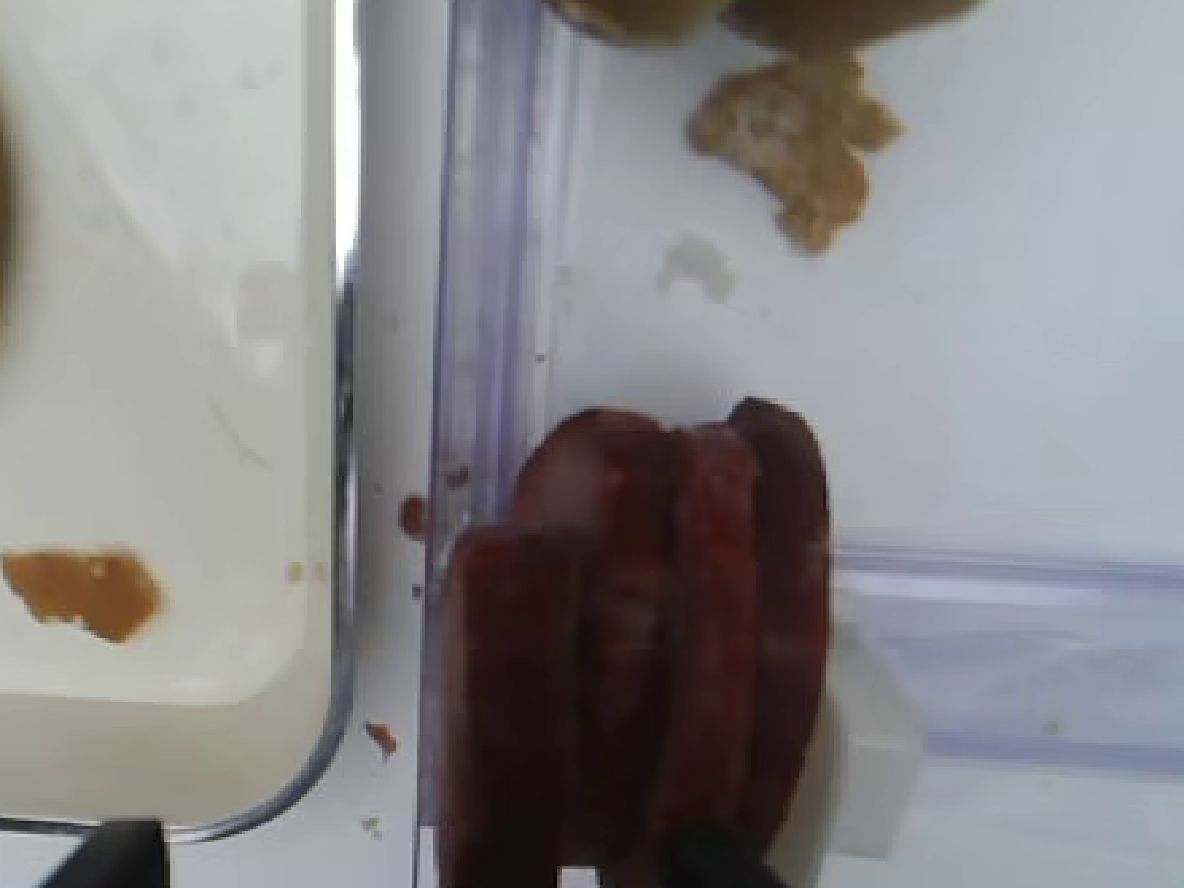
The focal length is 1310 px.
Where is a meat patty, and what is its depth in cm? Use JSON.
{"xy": [509, 598], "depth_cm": 13.6}
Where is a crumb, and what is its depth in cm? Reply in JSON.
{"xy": [792, 122], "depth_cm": 17.7}
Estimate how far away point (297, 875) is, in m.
0.234
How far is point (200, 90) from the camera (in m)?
0.182
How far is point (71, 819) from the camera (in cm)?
20.2
